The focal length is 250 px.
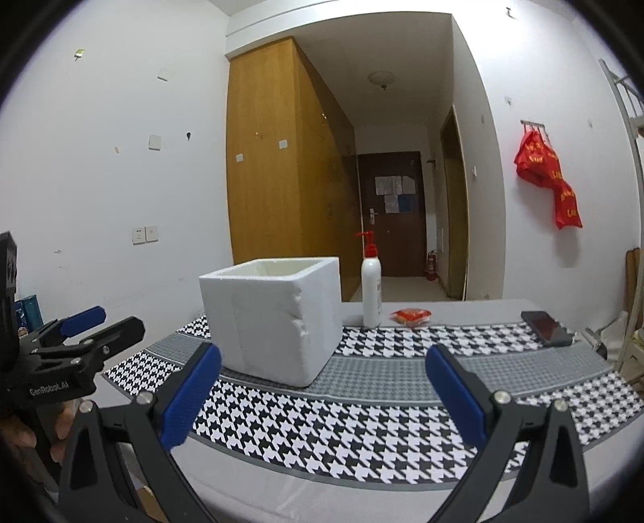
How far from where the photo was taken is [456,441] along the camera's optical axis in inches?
7.42

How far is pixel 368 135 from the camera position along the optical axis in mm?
3577

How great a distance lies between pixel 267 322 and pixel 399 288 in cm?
320.7

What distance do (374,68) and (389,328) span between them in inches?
103.03

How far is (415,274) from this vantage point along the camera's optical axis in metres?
3.838

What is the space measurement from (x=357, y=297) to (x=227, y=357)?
284.3 cm

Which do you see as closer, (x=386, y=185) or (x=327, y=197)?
(x=327, y=197)

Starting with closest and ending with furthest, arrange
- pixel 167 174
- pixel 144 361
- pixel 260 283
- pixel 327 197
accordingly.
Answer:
pixel 260 283 → pixel 144 361 → pixel 167 174 → pixel 327 197

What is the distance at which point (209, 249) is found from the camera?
1.536 m

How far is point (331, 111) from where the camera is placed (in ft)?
7.554

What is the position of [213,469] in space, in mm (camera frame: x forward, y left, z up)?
(175, 112, -202)

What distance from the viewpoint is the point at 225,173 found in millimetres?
1650

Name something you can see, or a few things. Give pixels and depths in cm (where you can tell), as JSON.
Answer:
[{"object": "black phone", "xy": [545, 328]}, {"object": "white pump bottle", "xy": [371, 292], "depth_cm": 48.8}]

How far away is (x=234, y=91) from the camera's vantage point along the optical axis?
1494 millimetres

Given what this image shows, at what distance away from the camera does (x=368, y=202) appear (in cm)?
383.0

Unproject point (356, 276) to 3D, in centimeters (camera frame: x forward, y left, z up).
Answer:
(340.7, -47.3, -3.3)

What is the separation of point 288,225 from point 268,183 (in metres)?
0.337
